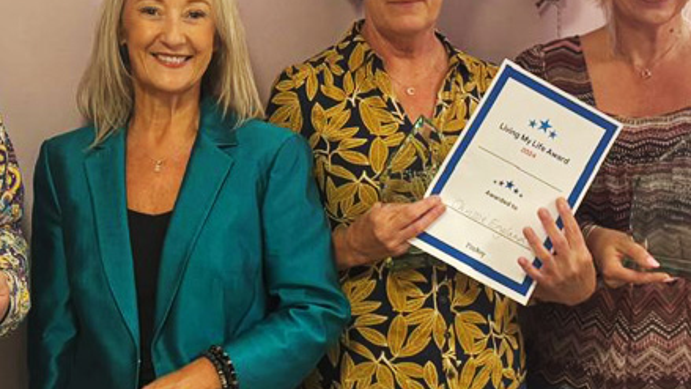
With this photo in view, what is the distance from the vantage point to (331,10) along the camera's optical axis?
2.14m

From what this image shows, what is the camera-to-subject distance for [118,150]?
5.33 ft

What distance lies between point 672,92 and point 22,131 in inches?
44.0

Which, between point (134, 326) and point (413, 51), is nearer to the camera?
point (134, 326)

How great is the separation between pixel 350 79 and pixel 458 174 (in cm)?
26

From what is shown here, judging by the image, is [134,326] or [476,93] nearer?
[134,326]

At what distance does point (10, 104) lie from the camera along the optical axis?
179 cm

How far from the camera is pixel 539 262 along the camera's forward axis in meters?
1.76

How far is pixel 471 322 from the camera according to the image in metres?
1.82

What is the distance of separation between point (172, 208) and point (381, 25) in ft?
1.67

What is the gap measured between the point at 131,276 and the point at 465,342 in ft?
1.91

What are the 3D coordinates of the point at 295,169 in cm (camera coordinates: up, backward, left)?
(4, -167, 8)

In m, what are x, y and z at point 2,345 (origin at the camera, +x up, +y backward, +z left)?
(-0.27, -1.81, 0.61)

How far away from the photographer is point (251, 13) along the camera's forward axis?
2.04m

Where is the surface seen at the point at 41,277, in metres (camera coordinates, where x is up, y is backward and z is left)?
(-0.13, -1.62, 0.48)

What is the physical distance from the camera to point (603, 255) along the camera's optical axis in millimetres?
1814

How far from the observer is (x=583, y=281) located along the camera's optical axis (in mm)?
1783

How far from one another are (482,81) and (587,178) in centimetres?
27

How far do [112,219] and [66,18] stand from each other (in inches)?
17.7

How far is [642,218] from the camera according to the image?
1.84 metres
